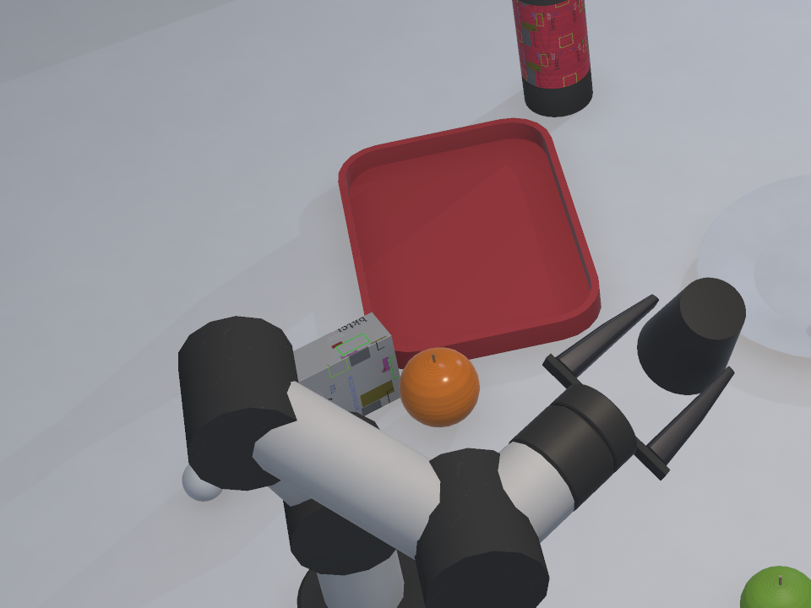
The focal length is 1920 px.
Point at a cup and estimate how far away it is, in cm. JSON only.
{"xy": [692, 336], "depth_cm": 144.2}
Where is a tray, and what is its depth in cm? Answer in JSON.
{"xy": [469, 241], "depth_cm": 197.1}
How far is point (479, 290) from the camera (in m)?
1.92
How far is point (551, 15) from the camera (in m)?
2.00
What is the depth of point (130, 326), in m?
1.96
